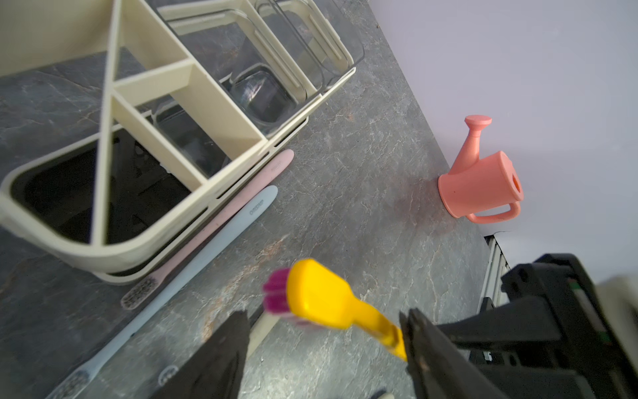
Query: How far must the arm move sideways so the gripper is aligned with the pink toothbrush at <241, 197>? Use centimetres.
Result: 7.3 centimeters to the left
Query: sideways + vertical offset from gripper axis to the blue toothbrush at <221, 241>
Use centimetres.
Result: 8.1 centimeters to the left; 2.4 centimeters down
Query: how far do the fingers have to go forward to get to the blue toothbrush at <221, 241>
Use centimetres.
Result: 8.4 centimeters
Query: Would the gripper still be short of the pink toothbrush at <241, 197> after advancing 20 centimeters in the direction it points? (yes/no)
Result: no
